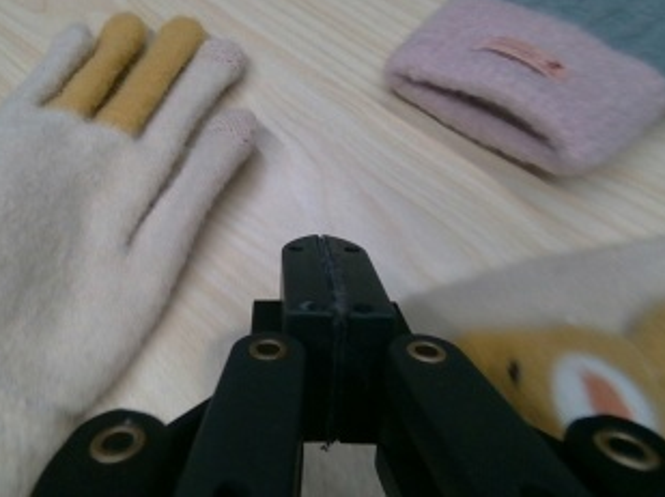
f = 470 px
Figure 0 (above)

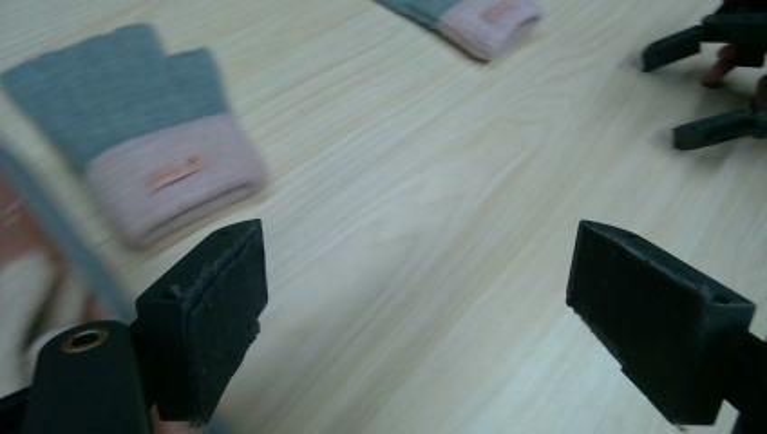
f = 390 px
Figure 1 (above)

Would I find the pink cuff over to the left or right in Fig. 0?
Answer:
right
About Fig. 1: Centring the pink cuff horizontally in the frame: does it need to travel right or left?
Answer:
right
